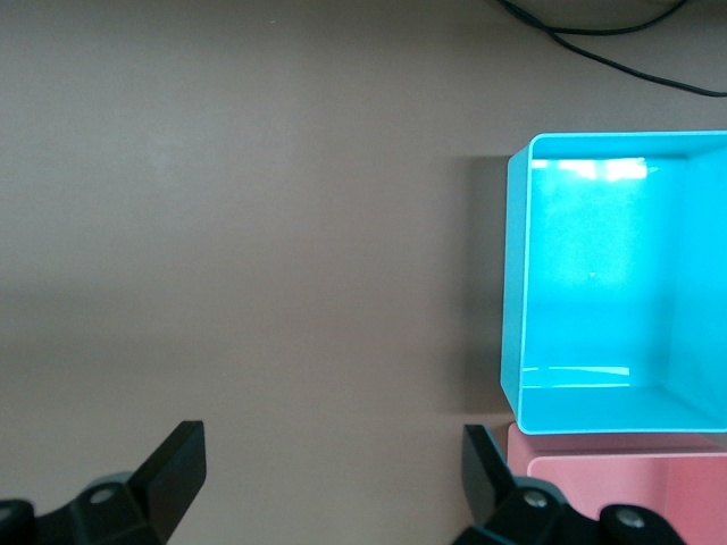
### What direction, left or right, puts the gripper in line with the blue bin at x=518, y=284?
Right

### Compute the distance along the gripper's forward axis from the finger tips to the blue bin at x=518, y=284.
Approximately 0.320 m

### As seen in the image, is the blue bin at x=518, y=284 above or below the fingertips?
Above

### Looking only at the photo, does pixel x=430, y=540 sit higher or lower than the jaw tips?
Lower

